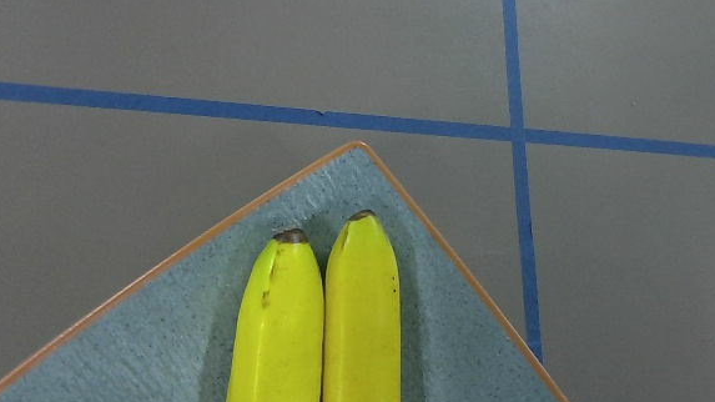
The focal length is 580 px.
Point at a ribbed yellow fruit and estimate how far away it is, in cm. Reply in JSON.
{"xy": [275, 376], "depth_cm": 24.3}
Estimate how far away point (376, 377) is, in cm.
25.2
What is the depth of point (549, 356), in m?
0.368
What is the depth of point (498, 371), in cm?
29.9
